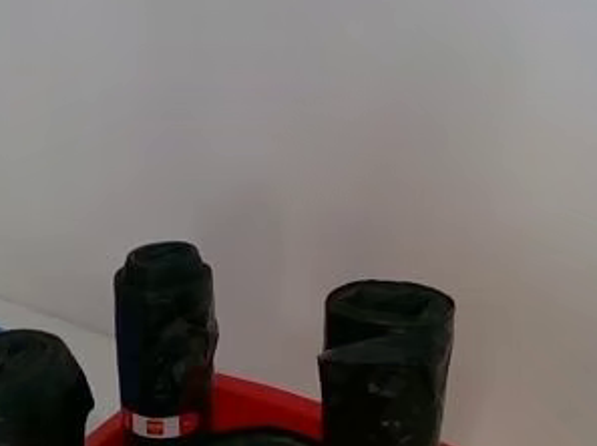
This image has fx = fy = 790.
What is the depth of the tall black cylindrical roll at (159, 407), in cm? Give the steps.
Actual size ≈ 3.6 cm
Edges: (123, 409), (210, 405)
Apparent size = √((210 - 123)² + (409 - 405)²) = 87 px
Depth = focal length × actual size / apparent size = 790 × 3.6 / 87 = 32.7 cm
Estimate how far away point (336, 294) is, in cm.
29.4
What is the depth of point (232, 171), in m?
0.476
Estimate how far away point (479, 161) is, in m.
0.401
